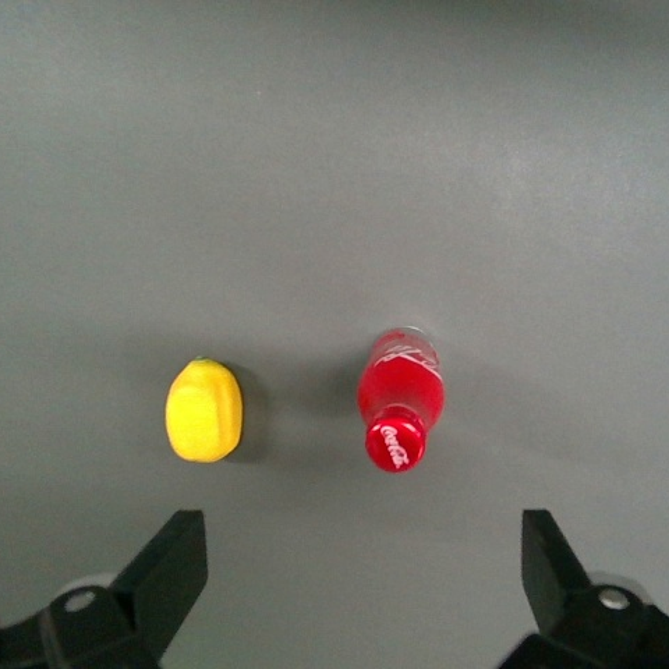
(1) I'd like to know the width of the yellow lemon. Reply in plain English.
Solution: Roughly 5.3 centimetres.
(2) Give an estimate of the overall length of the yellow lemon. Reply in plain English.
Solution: My estimate is 7.6 centimetres.
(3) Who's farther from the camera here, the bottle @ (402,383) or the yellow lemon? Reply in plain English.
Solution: The yellow lemon is the farther one.
